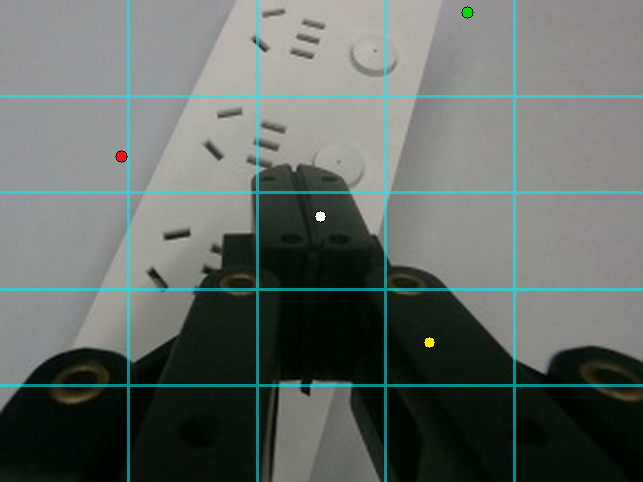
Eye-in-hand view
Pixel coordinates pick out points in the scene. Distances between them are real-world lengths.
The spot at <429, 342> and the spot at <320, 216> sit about 3.5 centimetres from each other.
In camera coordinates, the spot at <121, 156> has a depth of 17.4 centimetres.
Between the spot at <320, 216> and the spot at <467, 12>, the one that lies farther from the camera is the spot at <467, 12>.
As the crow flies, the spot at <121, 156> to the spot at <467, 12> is 15.5 centimetres.
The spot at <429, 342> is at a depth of 6.7 centimetres.
